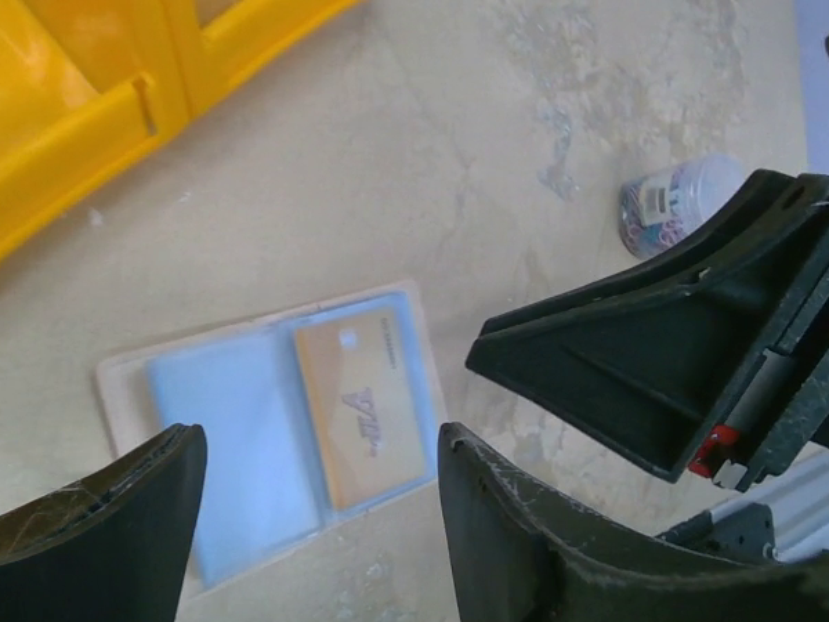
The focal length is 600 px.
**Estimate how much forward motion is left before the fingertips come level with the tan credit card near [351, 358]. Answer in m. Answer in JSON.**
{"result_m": 0.10}

